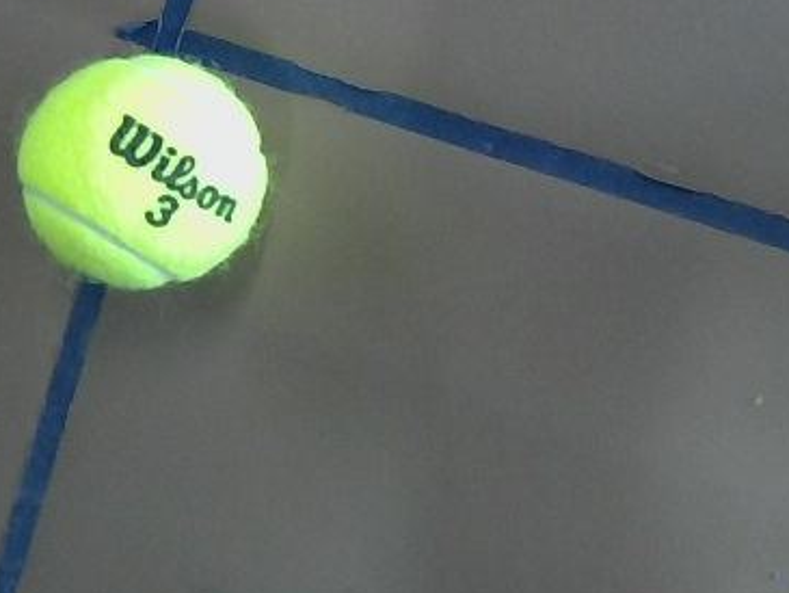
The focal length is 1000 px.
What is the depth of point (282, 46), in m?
0.33
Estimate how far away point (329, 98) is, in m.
0.33
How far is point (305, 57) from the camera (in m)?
0.33
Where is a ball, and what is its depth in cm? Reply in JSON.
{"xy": [141, 159], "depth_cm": 27.0}
